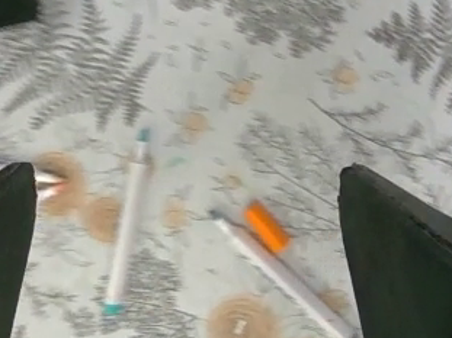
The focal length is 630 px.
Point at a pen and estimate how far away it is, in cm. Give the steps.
Location: (138, 167)
Edges: (111, 316), (146, 127)
Size in the image = √((146 - 111)² + (316 - 127)²) = 192 px
Actual size ≈ 11.5 cm
Distance from the camera = focal length × actual size / size in the image = 630 × 11.5 / 192 = 37.7 cm
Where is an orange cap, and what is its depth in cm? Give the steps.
Location: (266, 229)
Edges: (247, 206), (284, 249)
Size in the image = √((284 - 247)² + (249 - 206)²) = 57 px
Actual size ≈ 3.2 cm
Distance from the camera = focal length × actual size / size in the image = 630 × 3.2 / 57 = 35.4 cm
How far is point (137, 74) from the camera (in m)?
0.397
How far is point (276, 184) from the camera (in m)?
0.376
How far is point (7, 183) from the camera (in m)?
0.128
